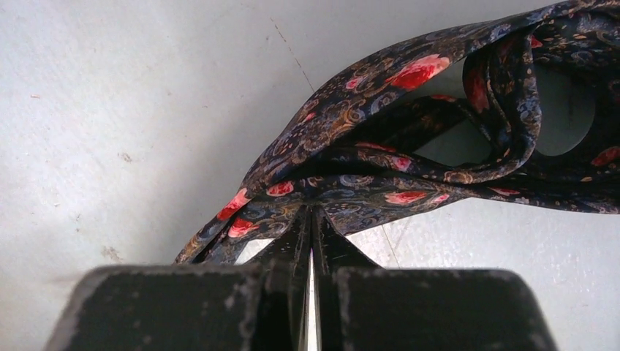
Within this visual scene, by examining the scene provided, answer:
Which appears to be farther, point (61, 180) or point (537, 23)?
point (61, 180)

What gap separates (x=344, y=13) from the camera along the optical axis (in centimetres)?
14.8

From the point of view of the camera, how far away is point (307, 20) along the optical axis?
14.9 centimetres

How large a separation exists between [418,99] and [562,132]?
86mm

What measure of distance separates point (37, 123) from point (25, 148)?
1.8 cm

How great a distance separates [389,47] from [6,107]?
0.20 m

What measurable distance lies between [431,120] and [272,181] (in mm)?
87

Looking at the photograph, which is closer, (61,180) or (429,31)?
(429,31)

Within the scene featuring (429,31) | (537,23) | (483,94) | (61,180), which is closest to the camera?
(537,23)

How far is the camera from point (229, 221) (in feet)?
0.47

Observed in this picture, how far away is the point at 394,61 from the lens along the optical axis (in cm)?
12.3

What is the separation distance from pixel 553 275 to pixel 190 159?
0.24m

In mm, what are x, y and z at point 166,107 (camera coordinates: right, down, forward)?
(-78, -36, 166)

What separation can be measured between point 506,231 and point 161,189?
0.687 feet

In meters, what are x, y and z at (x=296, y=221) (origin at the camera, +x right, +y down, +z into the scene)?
(-0.006, 0.017, 0.121)

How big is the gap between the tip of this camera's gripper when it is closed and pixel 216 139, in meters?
0.07

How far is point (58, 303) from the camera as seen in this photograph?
0.22 meters

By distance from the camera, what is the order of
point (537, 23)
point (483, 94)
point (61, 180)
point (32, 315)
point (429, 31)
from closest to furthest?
point (537, 23), point (483, 94), point (429, 31), point (61, 180), point (32, 315)

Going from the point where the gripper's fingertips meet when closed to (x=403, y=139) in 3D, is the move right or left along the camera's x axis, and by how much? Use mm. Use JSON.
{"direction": "right", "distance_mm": 47}

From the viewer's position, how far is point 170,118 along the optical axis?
0.17m

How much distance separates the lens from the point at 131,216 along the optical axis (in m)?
0.19

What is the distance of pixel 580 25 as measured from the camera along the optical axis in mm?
108

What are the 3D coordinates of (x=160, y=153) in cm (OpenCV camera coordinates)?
(-8.5, -1.3, 17.5)

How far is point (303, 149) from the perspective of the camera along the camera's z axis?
0.12 metres

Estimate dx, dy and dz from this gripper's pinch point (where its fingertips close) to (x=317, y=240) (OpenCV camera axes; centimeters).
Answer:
(0.2, 0.3, -4.9)

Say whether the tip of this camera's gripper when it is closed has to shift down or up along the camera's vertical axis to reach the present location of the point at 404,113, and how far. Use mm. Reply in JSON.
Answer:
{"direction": "up", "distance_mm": 48}

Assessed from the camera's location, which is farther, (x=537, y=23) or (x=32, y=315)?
(x=32, y=315)
